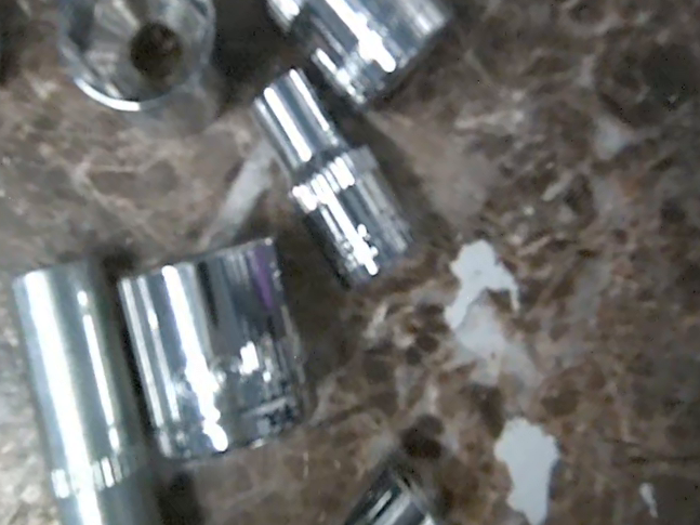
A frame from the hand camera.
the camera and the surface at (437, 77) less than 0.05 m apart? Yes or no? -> No.
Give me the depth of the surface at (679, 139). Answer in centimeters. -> Maybe 9.9 cm.
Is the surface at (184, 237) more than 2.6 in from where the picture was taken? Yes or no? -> Yes.
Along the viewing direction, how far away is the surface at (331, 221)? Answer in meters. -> The camera is 0.087 m from the surface at (331, 221).
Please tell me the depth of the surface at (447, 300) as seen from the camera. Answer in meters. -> Maybe 0.098 m.
